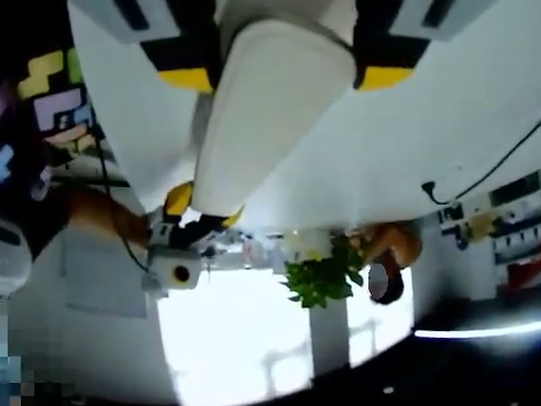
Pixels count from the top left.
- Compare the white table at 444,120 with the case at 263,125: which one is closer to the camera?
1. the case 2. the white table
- 1
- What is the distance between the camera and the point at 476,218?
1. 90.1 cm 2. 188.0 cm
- 2
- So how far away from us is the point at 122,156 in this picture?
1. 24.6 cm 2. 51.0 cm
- 1
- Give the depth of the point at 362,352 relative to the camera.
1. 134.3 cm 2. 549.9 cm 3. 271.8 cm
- 3
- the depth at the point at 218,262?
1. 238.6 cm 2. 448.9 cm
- 1
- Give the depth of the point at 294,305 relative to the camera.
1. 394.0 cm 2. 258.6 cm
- 2
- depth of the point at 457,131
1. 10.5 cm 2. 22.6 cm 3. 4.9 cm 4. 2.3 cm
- 2
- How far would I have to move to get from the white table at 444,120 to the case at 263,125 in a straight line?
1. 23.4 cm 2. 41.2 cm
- 1
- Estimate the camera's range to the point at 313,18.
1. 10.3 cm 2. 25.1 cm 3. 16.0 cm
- 1
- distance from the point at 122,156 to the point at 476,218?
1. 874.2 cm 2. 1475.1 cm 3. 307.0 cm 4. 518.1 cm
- 3
